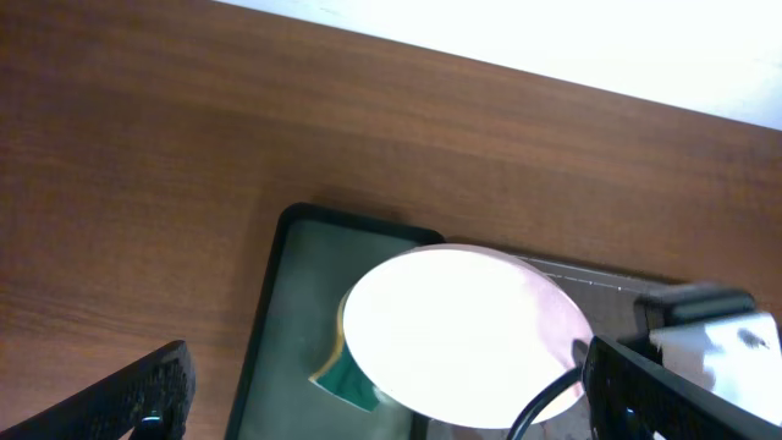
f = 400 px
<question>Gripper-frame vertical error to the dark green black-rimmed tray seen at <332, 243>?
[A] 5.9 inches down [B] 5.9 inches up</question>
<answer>A</answer>
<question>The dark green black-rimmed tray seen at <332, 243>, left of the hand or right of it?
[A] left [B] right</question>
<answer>A</answer>
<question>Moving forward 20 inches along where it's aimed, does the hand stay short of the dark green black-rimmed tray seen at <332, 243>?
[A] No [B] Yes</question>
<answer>A</answer>
